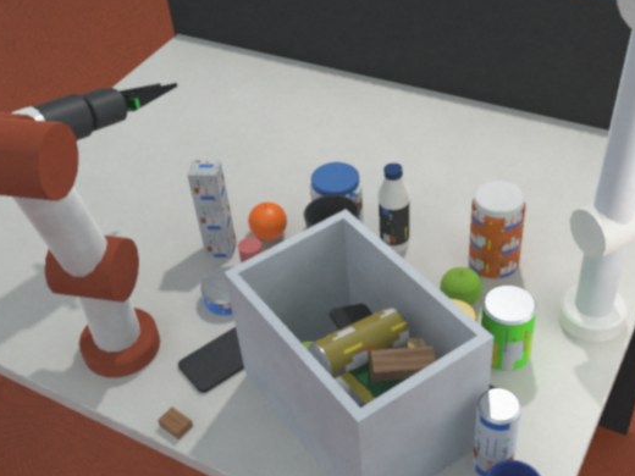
* **the block near [175, 422] depth:** 1.22 m
* **viewer distance to the box near [213, 208]:** 1.41 m
* **estimated depth of the spot at [290, 280]:** 1.21 m
* **d(the bottle near [393, 209], the spot at [64, 186]):** 0.57 m
